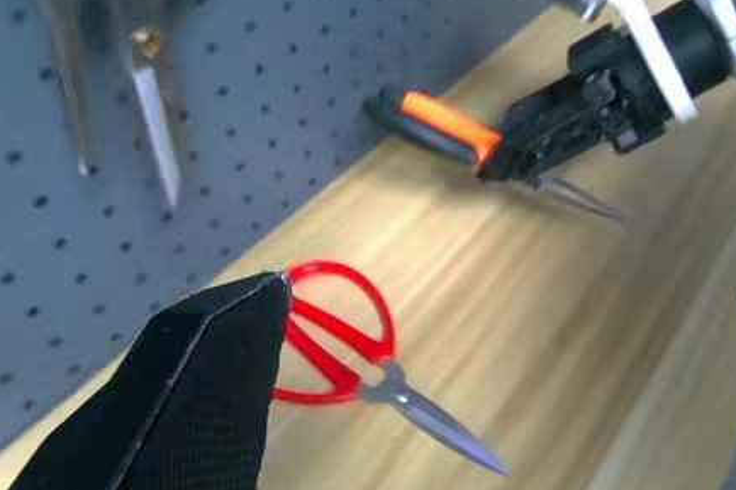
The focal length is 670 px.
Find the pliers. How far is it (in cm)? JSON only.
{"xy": [426, 121], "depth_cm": 40.1}
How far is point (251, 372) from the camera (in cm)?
8.7
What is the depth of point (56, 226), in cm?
27.7
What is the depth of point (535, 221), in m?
0.41
